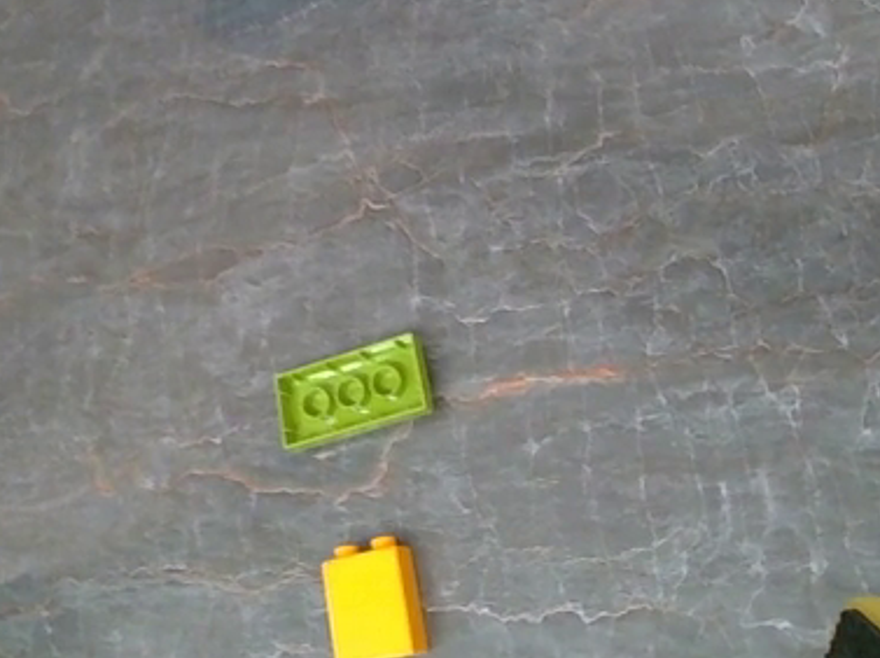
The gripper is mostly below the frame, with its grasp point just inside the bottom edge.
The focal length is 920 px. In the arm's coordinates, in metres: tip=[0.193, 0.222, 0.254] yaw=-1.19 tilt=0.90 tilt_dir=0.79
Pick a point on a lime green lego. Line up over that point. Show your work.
Lime green lego: pixel (360, 390)
Going straight down, the gripper lands at: (706, 627)
Error right in the picture ≈ -0.122 m
Error up in the picture ≈ 0.092 m
Picture right, in the arm's axes = (cos(yaw), sin(yaw)) = (cos(-1.19), sin(-1.19)) = (0.372, -0.928)
Picture up, in the arm's axes = (-sin(yaw), cos(yaw)) = (0.928, 0.372)
Move = error right * picture right + error up * picture up = -0.122 * (0.372, -0.928) + 0.092 * (0.928, 0.372) = (0.040, 0.147) m
Goal = tip + move = (0.193, 0.222) + (0.040, 0.147) = (0.233, 0.369) m
Length of the move = sqrt(0.040^2 + 0.147^2) = 0.152 m
Lined up before the move (within 0.02 m)? 0.152 >= 0.02, so no
